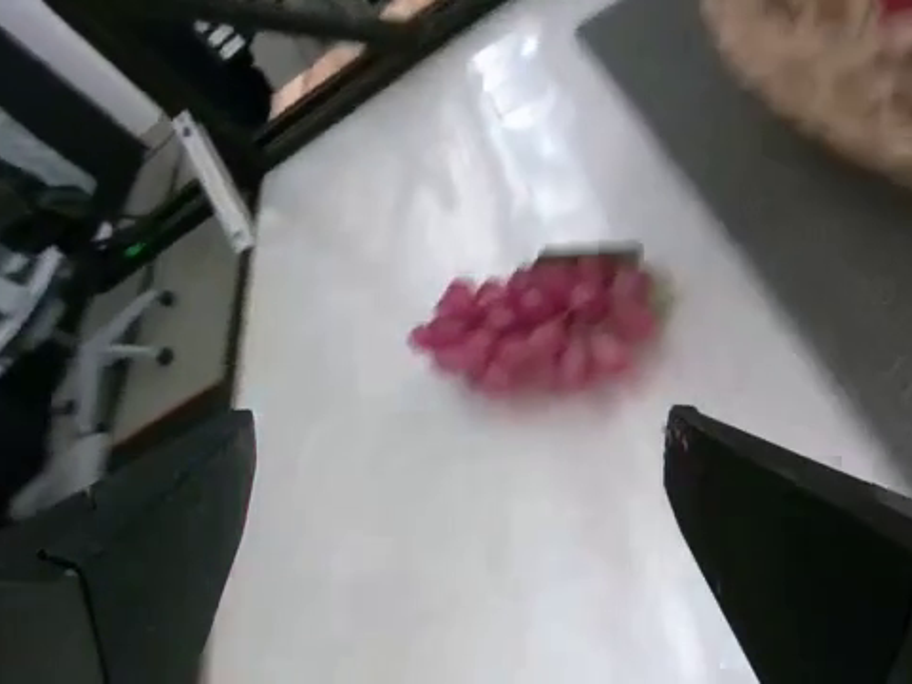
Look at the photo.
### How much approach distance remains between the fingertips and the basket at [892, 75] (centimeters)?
11.2 cm

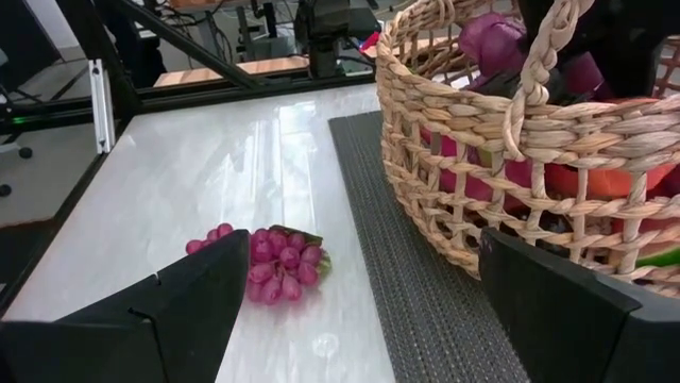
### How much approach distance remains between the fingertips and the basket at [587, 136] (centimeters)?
6.4 cm

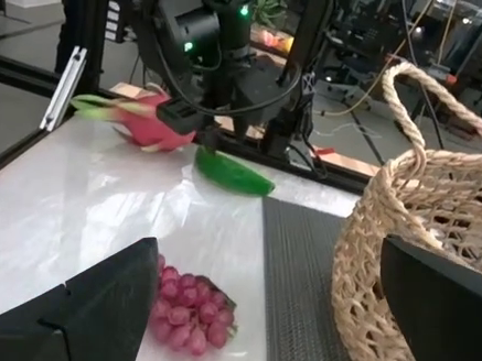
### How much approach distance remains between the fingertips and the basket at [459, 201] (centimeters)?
32.8 cm

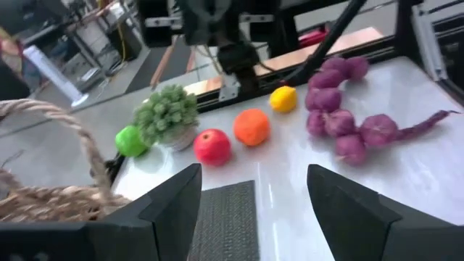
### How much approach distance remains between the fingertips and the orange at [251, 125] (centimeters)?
34.3 cm

